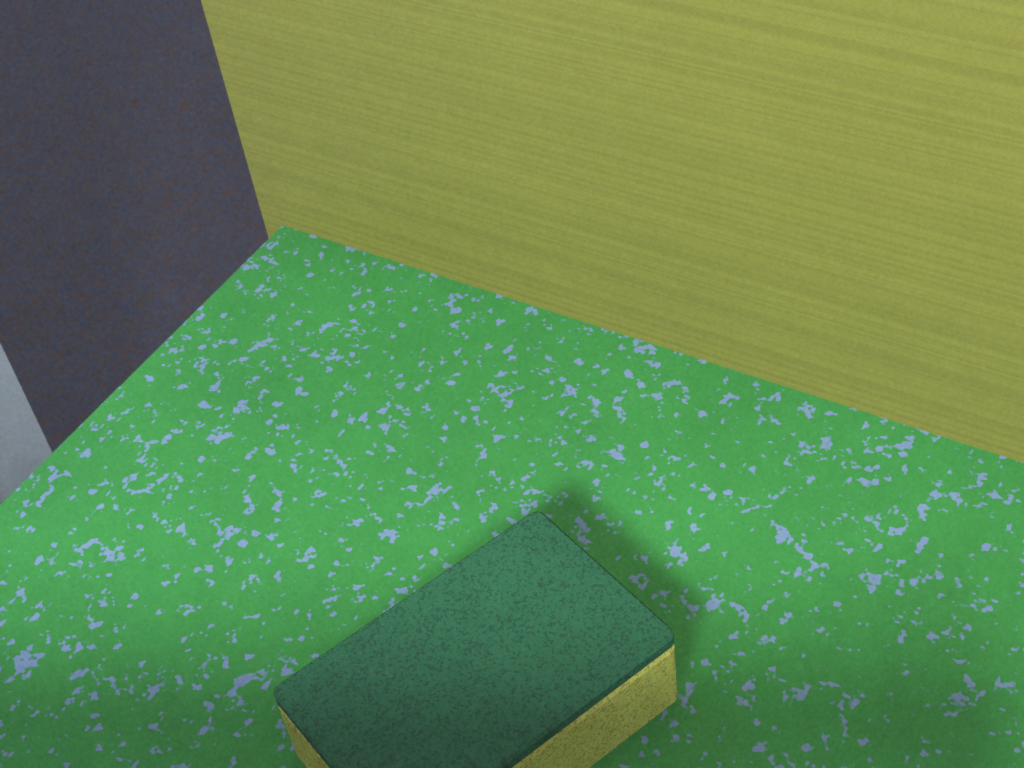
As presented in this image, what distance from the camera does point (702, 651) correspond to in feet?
1.78

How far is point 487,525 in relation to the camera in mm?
594

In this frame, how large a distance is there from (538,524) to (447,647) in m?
0.06

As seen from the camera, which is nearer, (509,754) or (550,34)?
(509,754)

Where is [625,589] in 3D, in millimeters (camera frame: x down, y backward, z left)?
(70, -517, -38)

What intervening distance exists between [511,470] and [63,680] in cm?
18.8

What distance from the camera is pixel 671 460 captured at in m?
0.61

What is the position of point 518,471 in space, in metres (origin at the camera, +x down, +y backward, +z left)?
(0.035, -0.612, -0.003)

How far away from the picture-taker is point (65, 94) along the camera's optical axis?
2122 millimetres

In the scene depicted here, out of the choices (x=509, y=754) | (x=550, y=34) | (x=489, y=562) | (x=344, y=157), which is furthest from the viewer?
(x=344, y=157)

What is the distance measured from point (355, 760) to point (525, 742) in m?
0.05

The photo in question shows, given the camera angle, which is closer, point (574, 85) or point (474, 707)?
point (474, 707)

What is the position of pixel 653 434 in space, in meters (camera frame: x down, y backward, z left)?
(0.020, -0.619, -0.057)

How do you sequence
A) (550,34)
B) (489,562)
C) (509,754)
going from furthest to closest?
(550,34) → (489,562) → (509,754)

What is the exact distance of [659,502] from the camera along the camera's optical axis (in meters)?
0.59

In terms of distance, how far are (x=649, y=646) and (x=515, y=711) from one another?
0.161 ft

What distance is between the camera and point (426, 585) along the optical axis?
0.53m

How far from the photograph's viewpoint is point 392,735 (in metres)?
0.49

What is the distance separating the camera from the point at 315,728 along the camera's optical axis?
0.49 m

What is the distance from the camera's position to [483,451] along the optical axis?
62.2cm

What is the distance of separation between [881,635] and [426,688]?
0.539 feet

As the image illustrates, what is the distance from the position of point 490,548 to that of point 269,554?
0.11 meters
